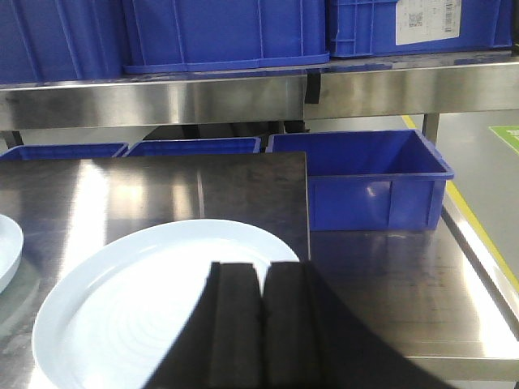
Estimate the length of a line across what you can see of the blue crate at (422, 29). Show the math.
Real size ≈ 28.4 cm
Edge pixels: (330, 29), (510, 29)
Size in the image = 510 - 330 = 180 px
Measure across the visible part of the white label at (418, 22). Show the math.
Real size ≈ 10.1 cm
Edge pixels: (396, 22), (460, 22)
Size in the image = 460 - 396 = 64 px
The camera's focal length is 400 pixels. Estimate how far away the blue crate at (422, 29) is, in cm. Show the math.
Depth = focal length * real size / size in the image = 400 * 28.4 / 180 = 63.1 cm
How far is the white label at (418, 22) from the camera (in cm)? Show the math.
Depth = focal length * real size / size in the image = 400 * 10.1 / 64 = 63.1 cm
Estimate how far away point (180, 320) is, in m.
0.287
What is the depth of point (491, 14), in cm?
64.1
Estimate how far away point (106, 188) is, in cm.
50.2
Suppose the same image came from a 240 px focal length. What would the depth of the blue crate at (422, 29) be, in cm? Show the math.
Depth = focal length * real size / size in the image = 240 * 28.4 / 180 = 37.9 cm
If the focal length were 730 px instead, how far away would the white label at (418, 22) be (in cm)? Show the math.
Depth = focal length * real size / size in the image = 730 * 10.1 / 64 = 115.2 cm
